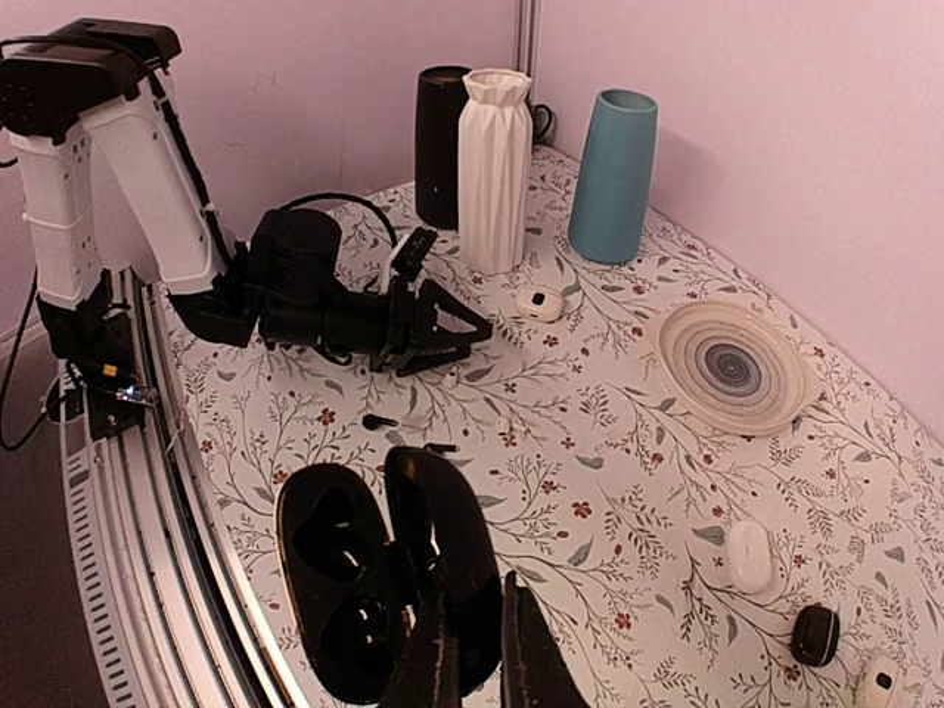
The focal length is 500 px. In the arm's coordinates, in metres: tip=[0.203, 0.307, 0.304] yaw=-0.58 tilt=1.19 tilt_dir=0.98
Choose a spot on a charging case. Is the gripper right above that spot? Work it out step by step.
Charging case: at (359, 583)
Where the gripper would land: (480, 608)
Offset right in the picture: about -0.024 m
Offset up in the picture: about 0.004 m
Picture right, in the arm's axes = (cos(yaw), sin(yaw)) = (cos(-0.58), sin(-0.58)) = (0.836, -0.548)
Picture up, in the arm's axes = (-sin(yaw), cos(yaw)) = (0.548, 0.836)
Move = offset right * picture right + offset up * picture up = -0.024 * (0.836, -0.548) + 0.004 * (0.548, 0.836) = (-0.018, 0.016) m
New position = tip + move = (0.203, 0.307) + (-0.018, 0.016) = (0.185, 0.323) m
Length of the move = sqrt((-0.018)^2 + 0.016^2) = 0.024 m
Lined up (within 0.02 m)? 0.024 >= 0.02, so no
